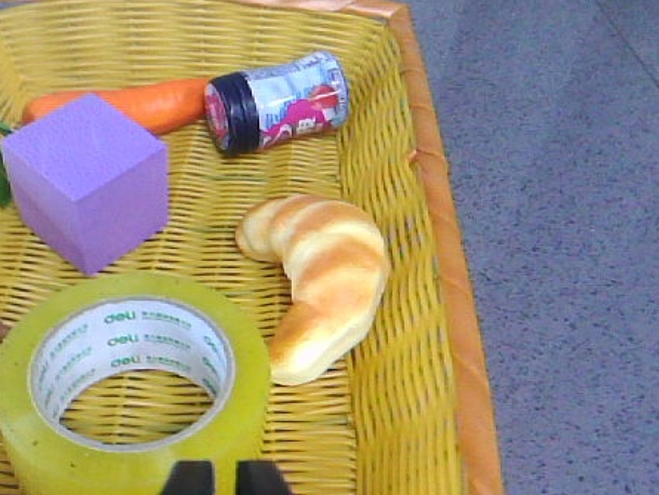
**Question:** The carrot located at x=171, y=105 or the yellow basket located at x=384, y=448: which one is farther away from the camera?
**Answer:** The carrot

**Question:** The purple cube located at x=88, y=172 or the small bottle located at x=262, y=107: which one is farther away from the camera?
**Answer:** The small bottle

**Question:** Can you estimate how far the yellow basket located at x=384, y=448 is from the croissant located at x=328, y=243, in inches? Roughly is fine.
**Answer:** 4 in

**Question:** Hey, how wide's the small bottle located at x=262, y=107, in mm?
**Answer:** 42 mm

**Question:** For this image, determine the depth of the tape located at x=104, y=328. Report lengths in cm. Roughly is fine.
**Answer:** 32 cm

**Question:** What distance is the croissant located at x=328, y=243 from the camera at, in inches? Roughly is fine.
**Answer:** 13 in

